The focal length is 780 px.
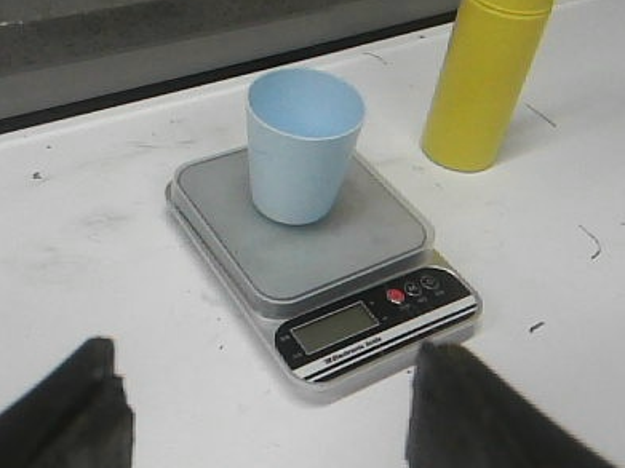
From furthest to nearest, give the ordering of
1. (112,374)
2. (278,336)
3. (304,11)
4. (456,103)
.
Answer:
(304,11) → (456,103) → (278,336) → (112,374)

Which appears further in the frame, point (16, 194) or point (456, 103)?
point (456, 103)

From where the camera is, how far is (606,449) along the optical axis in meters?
0.469

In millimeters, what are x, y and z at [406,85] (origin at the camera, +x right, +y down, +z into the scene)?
(88, -139, 736)

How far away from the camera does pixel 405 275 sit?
519 millimetres

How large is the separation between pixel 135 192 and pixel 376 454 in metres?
0.264

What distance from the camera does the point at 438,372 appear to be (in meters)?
0.110

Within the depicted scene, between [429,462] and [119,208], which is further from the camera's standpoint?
[119,208]

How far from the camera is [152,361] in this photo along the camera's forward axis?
1.548 feet

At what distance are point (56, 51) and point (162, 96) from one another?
10.9 centimetres

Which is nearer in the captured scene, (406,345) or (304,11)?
(406,345)

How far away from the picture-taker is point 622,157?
69.2 cm

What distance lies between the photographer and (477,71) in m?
0.585

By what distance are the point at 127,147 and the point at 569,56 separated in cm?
46.9

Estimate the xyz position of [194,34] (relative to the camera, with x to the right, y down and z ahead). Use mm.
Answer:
(-101, -171, 664)

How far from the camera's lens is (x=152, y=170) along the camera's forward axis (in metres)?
0.600

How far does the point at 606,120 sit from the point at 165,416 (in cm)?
50.0

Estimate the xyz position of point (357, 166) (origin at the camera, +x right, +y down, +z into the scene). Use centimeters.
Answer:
(3.3, -4.9, 57.4)

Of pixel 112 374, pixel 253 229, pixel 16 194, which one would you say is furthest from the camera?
pixel 16 194

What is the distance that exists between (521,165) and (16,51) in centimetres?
41.2

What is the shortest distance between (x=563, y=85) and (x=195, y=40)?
0.359 m

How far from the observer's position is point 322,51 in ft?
2.498

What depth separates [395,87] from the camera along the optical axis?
73.1cm
